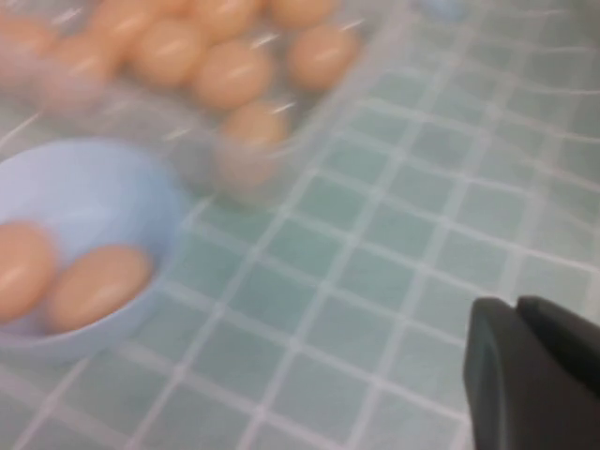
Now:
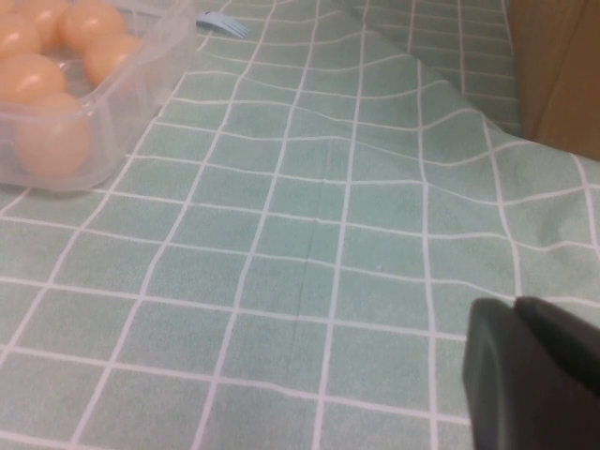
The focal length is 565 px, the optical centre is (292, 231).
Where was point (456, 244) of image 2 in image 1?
out of view
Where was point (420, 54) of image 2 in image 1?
out of view
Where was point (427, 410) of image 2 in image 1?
out of view
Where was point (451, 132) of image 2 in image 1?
out of view
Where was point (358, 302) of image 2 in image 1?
hidden
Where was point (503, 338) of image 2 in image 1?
on the gripper
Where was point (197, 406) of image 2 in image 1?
out of view
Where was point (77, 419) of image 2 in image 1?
out of view
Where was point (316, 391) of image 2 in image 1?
out of view
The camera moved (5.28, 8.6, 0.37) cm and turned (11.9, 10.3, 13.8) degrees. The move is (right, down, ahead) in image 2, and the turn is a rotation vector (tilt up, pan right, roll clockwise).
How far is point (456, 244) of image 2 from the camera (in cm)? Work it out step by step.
In image 1: out of view, so can't triangulate
Depth by eye ≈ 31.2 cm
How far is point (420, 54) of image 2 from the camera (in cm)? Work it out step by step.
In image 1: out of view, so can't triangulate
Depth by eye ≈ 49.4 cm
